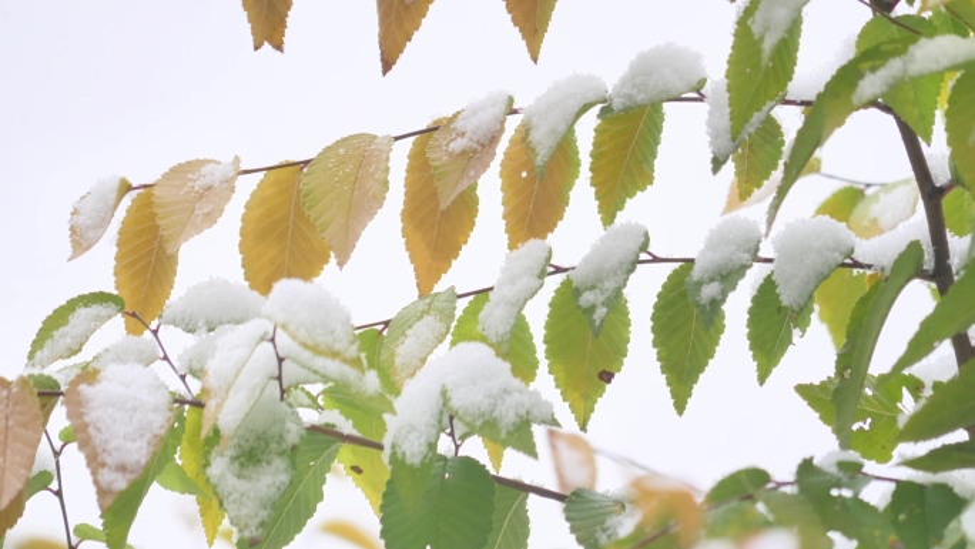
**Question:** How distant is the yellow leaf seen at (432, 221) from the green leaf seen at (868, 337)? Reply in plain English.
**Answer:** They're about 18.5 cm apart.

**Question:** how long is the yellow leaf seen at (432, 221) actually, not in the image
Reply in plain English.
**Answer:** Around 5.9 cm, longest side.

**Question:** Before I go further, how long is the green leaf seen at (868, 337)? Reply in plain English.
**Answer:** Estimated 6.5 cm.

**Question:** open gripper how much for the yellow leaf seen at (432, 221)? Reply in plain English.
**Answer:** I'd put it at 2.8 cm.

